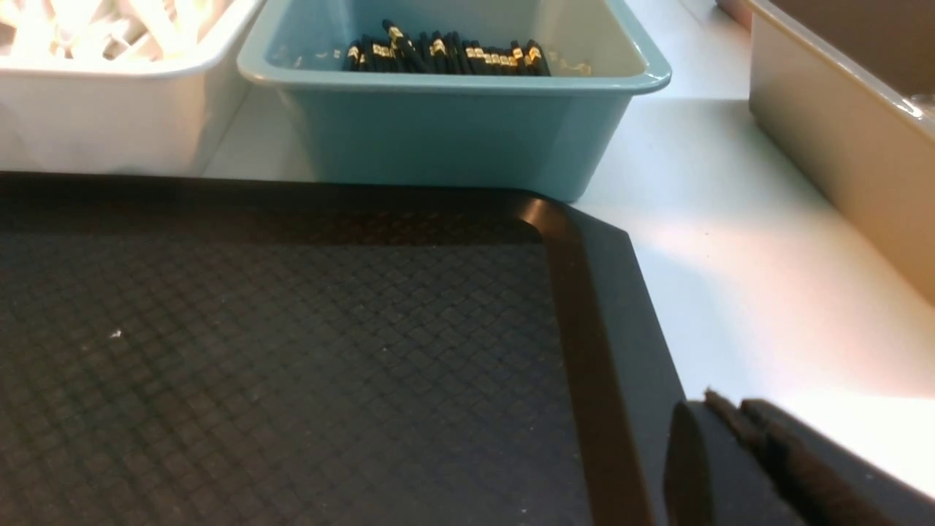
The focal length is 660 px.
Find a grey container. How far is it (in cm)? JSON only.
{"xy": [433, 130], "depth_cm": 37.8}
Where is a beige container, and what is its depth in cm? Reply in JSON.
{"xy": [842, 115], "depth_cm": 41.0}
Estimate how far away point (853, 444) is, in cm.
29.4
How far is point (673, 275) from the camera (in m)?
0.382
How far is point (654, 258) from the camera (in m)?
0.392
